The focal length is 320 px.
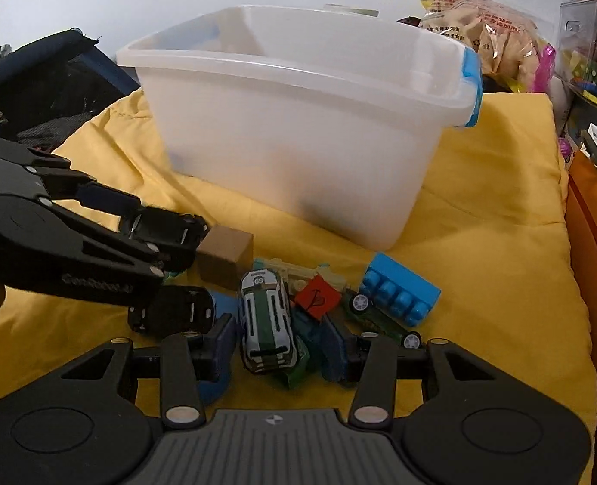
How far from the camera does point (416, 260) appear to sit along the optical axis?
0.790ft

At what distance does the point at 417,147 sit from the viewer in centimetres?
16.6

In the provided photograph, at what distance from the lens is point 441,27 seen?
1.245ft

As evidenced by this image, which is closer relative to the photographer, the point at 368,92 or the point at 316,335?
the point at 368,92

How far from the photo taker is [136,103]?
389 mm

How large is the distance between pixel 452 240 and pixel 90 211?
0.33 m

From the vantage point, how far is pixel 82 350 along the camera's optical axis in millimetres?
162

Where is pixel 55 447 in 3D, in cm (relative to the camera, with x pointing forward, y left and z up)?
(3.6, 4.3, -3.7)

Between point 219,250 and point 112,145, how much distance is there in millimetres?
239

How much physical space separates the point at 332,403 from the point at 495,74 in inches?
19.43

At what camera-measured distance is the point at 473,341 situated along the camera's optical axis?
18.3 cm

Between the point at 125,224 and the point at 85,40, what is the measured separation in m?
0.63

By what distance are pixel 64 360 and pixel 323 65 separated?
35.3 cm

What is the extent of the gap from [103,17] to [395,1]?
3.009 ft

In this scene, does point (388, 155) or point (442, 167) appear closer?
point (388, 155)

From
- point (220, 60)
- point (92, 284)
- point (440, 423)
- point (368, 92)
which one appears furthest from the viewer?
point (220, 60)

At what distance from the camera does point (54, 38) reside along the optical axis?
1.355ft

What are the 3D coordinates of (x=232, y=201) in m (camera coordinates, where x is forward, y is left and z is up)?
(0.276, 0.058, 0.036)

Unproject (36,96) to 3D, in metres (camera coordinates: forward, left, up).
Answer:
(0.633, 0.762, 0.439)

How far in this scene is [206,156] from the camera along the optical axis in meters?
0.27

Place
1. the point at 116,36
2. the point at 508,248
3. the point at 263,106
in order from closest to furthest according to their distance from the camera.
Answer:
1. the point at 263,106
2. the point at 508,248
3. the point at 116,36

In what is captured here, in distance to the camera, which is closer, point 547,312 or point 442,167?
point 547,312

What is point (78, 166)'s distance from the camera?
294 millimetres
